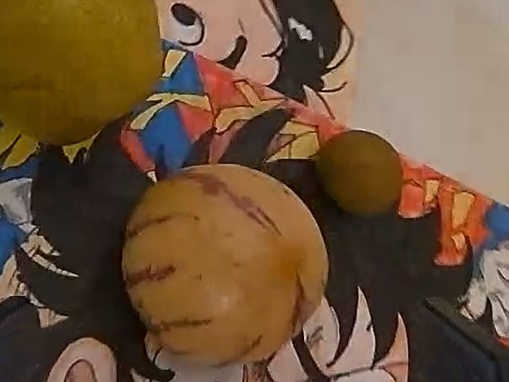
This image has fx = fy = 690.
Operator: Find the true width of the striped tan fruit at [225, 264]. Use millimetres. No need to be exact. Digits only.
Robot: 50
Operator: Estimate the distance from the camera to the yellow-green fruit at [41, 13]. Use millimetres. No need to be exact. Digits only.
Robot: 151
